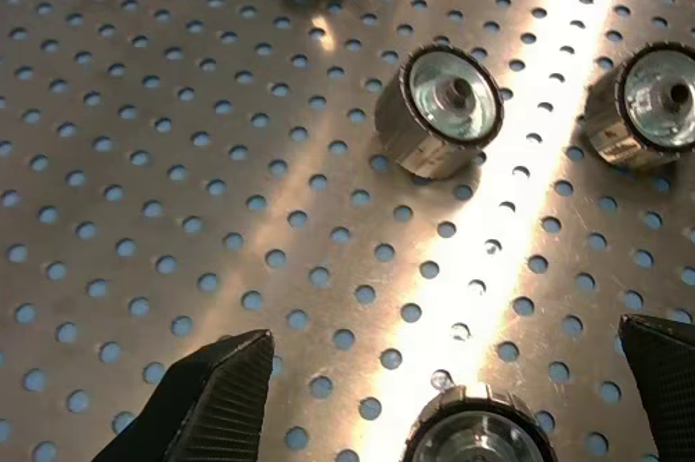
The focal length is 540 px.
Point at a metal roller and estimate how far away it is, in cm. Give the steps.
Location: (440, 107)
Endpoints: (391, 157), (481, 67)
Apparent size = √((481 − 391)² + (157 − 67)²) = 127 px
True size ≈ 4.2 cm
Depth = focal length × true size / apparent size = 540 × 4.2 / 127 = 17.9 cm
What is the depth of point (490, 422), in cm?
12.7
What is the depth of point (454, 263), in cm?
17.6
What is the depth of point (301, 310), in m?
0.168
